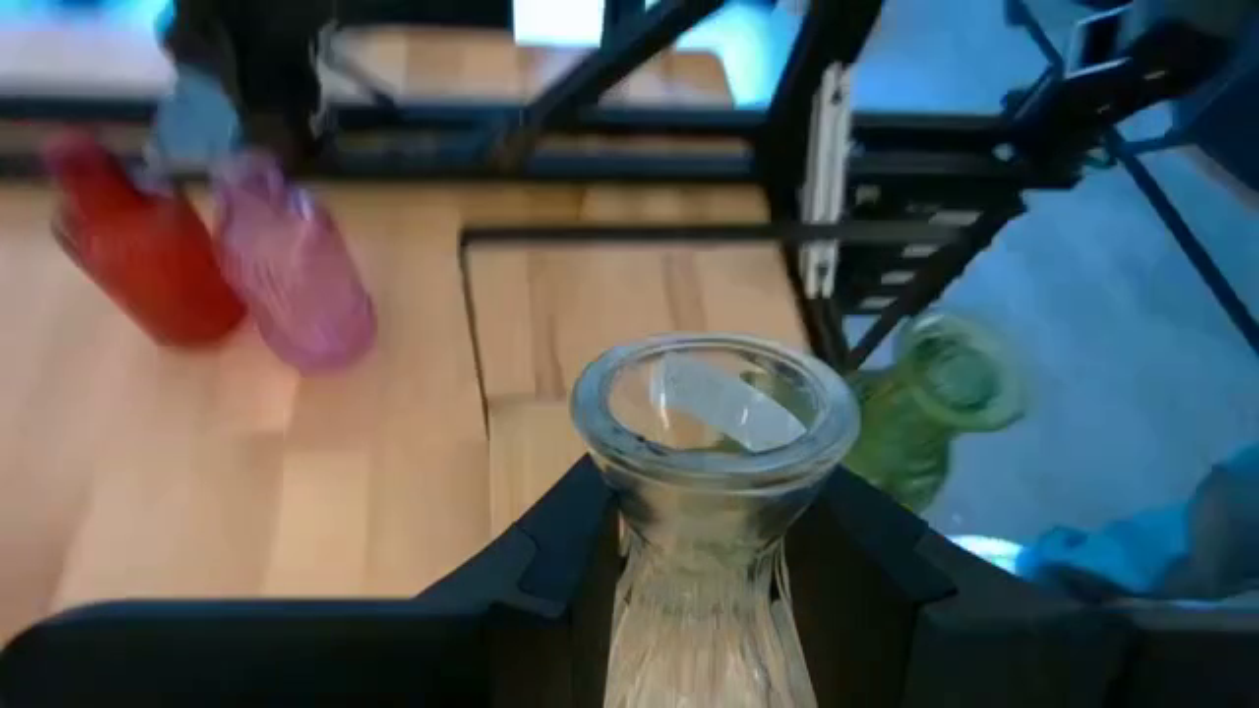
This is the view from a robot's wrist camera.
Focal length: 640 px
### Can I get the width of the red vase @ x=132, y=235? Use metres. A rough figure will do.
0.06 m.

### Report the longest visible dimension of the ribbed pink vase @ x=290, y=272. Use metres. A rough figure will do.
0.13 m.

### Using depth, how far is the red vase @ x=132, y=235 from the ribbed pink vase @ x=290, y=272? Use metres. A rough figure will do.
0.07 m.

